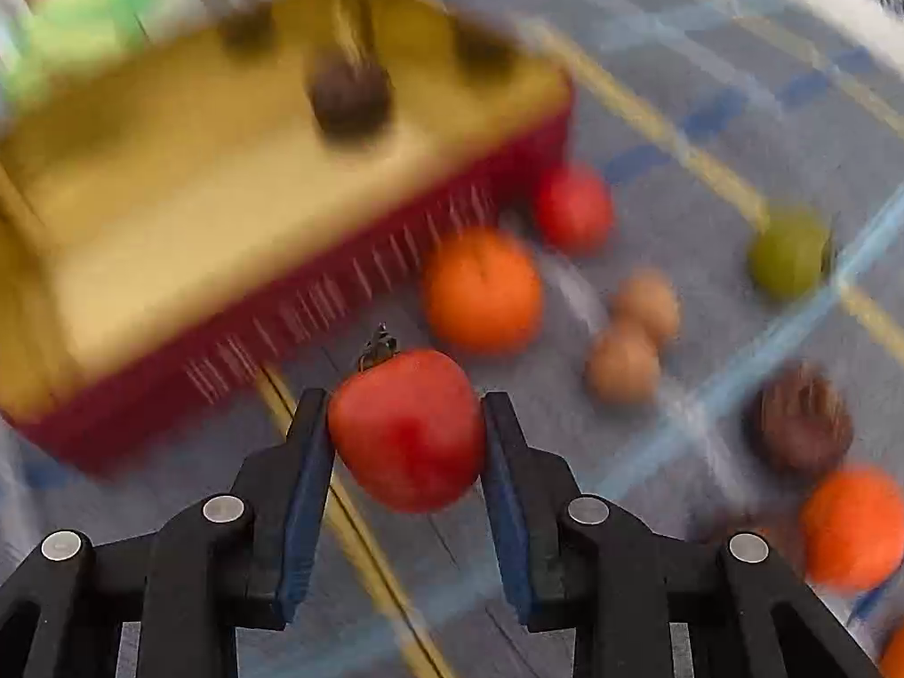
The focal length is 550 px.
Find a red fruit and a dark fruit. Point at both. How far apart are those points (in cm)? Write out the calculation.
Red fruit: at (407, 443), depth ≈ 9.6 cm
Dark fruit: at (799, 417), depth ≈ 13.2 cm
Offset in the image plane ≈ 12.3 cm
Depth offset = 13.2 - 9.6 = 3.6 cm
Straight-line distance = √(offset in the image plane² + depth offset²) = √(12.3² + 3.6²) = 12.8 cm
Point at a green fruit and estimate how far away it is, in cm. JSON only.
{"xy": [789, 251], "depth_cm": 16.4}
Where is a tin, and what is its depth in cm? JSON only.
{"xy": [310, 318], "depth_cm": 17.6}
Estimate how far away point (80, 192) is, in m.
0.244
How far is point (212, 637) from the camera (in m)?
0.049
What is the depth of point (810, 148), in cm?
24.3
